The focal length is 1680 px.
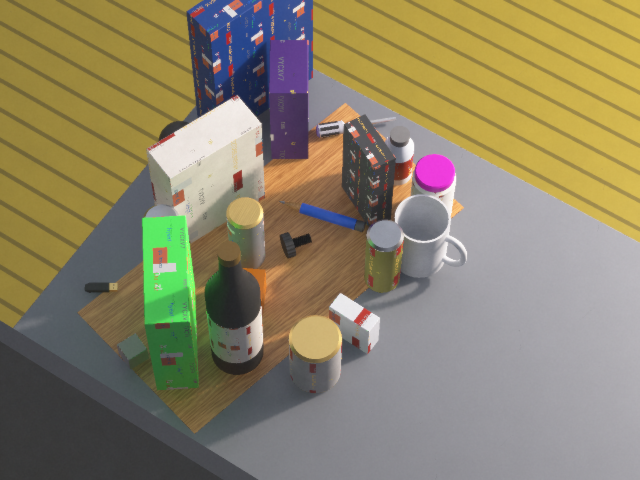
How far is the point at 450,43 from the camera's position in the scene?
11.447ft

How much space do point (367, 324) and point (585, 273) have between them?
0.360 meters

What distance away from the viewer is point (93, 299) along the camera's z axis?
2.488m

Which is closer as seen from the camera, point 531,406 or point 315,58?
point 531,406

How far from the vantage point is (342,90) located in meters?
2.673

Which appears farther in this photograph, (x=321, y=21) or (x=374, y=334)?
(x=321, y=21)

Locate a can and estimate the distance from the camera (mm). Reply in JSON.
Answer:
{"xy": [383, 256], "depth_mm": 2391}

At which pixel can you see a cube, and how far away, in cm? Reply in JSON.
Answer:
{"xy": [132, 351], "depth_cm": 241.0}

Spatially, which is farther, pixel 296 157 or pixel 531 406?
pixel 296 157

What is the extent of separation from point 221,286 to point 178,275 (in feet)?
0.220

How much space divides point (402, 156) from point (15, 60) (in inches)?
48.53

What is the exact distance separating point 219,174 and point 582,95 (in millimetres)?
1225

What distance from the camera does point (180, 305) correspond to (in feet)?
7.361

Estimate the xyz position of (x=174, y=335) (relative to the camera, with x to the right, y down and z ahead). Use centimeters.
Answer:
(-19.6, 12.9, 226.4)

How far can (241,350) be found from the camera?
235.9cm

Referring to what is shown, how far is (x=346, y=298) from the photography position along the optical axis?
240.7 centimetres

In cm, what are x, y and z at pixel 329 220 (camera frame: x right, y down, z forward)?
(1.4, -2.9, 254.2)

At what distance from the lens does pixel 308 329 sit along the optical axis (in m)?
2.342

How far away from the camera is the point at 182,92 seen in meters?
3.426
